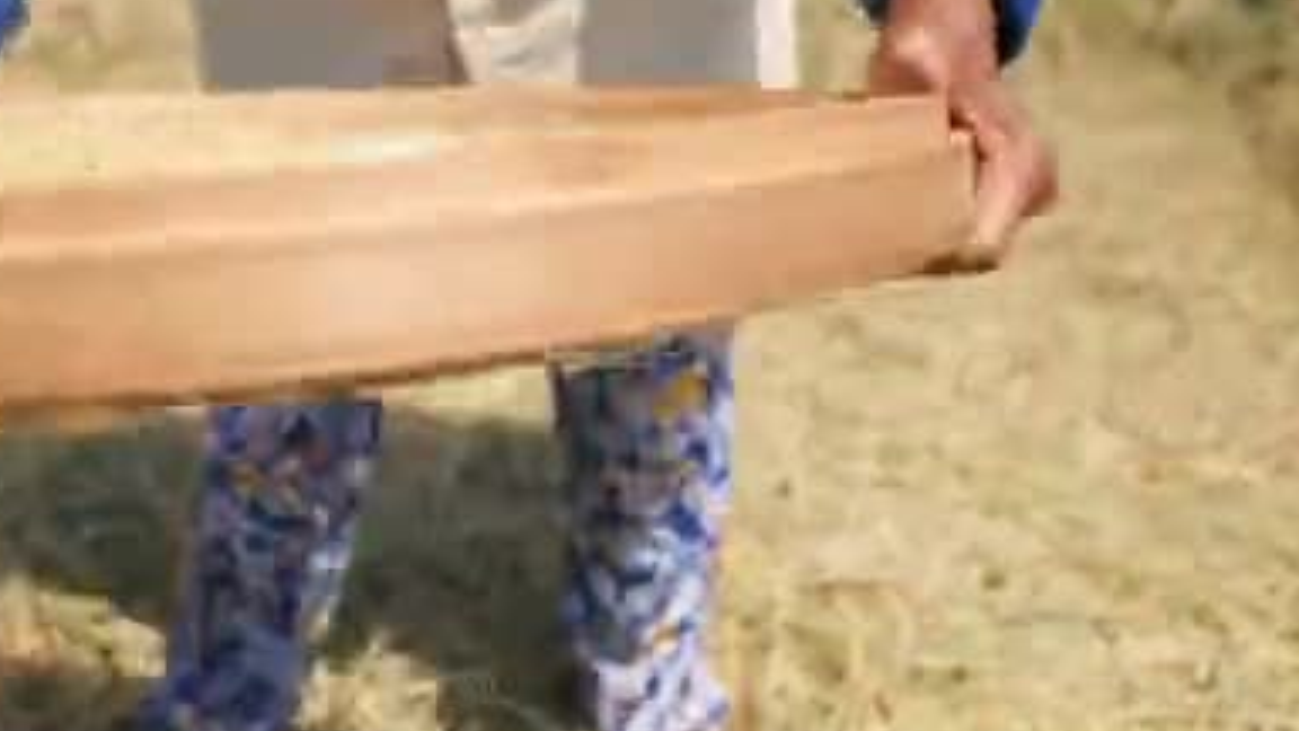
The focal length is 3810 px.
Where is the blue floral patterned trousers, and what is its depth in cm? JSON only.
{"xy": [309, 556], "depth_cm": 276.0}
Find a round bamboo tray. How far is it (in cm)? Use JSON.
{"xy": [174, 252], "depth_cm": 171.6}
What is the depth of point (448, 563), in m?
3.311
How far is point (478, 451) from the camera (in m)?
3.491
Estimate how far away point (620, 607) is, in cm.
285.5
